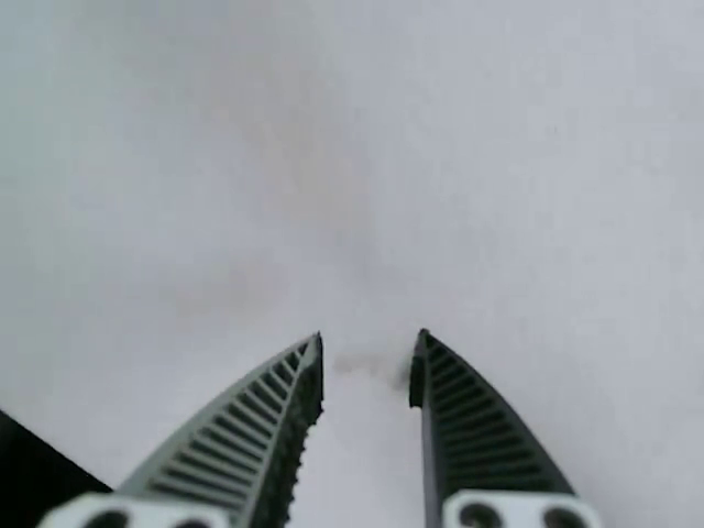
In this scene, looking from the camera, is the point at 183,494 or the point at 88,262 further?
the point at 88,262

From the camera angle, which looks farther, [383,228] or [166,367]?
[166,367]

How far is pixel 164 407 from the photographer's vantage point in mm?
201

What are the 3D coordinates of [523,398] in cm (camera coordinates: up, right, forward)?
(-4.9, 6.2, 18.0)

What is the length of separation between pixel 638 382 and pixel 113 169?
199 mm

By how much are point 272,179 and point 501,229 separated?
80 mm

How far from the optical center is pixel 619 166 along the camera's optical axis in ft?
0.513

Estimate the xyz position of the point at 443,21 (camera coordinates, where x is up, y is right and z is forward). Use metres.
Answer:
(0.074, 0.028, 0.153)

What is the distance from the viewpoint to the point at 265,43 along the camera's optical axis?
0.161 m

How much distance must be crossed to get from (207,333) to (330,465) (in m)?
0.071

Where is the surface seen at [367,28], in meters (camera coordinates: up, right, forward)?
(0.074, 0.005, 0.156)

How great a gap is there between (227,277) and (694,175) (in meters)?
0.158

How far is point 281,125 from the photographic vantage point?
0.167 metres

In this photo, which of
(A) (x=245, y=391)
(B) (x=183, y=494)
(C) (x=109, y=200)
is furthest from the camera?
(C) (x=109, y=200)

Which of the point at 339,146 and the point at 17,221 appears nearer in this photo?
the point at 339,146

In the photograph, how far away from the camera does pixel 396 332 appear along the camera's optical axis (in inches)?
7.08

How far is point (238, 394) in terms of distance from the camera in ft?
0.332

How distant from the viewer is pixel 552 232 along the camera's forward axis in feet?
0.538

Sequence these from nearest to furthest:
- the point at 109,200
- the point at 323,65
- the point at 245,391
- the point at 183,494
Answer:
the point at 183,494 → the point at 245,391 → the point at 323,65 → the point at 109,200

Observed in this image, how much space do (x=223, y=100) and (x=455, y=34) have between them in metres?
0.078

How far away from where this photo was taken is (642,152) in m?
0.154

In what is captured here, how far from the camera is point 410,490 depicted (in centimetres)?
19.4
